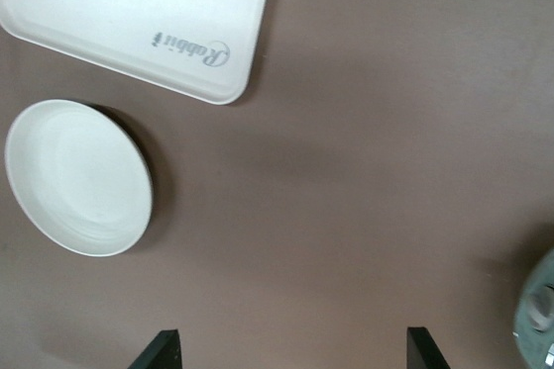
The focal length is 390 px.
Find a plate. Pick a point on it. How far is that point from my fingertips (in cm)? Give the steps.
Where the fingertips would meet: at (294, 334), depth ~ 16.4 cm
Plate: at (79, 176), depth ~ 48.6 cm
Forward = object depth - fingertip depth = 48.6 - 16.4 = 32.2 cm
Right of the fingertips ~ -29.5 cm
Down from the fingertips ~ -8.4 cm
Distance = sqrt(forward**2 + right**2 + down**2) = sqrt(32.2**2 + (-29.5)**2 + (-8.4)**2) = 44.5 cm
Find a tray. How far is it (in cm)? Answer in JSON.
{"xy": [139, 16], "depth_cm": 40.5}
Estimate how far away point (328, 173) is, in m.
0.420
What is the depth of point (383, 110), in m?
0.386
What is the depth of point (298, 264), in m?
0.465
